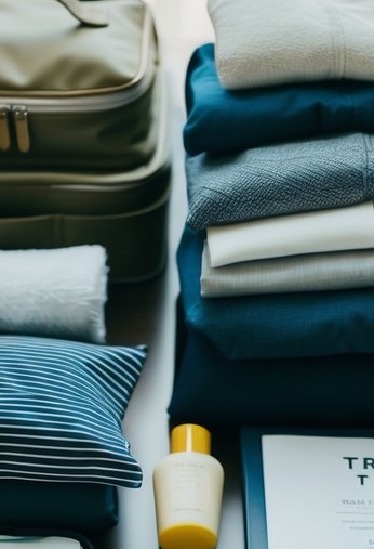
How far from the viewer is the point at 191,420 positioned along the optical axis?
1.29m

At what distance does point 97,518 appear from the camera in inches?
45.7

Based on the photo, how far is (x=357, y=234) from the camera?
1249mm

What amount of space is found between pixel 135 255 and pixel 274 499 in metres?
0.37

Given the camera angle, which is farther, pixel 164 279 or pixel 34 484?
pixel 164 279

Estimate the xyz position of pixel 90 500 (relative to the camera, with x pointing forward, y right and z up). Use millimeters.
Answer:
(1158, -85, -199)

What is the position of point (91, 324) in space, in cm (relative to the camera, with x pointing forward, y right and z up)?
(134, -10, -5)

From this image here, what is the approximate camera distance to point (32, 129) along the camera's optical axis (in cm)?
142

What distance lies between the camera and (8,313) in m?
1.33

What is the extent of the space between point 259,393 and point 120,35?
1.55 ft

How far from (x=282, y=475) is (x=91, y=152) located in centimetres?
43

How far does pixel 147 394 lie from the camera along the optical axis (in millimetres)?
1338

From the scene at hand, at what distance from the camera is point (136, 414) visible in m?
1.32

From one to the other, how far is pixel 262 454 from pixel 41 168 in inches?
16.3

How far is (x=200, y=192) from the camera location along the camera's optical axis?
1.29m

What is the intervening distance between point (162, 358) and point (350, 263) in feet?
0.81

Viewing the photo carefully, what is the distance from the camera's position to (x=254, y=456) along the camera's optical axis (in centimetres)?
126

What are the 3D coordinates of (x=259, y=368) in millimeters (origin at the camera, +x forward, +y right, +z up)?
(1278, 71, -91)

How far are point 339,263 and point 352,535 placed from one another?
0.25 meters

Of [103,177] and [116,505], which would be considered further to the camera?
[103,177]
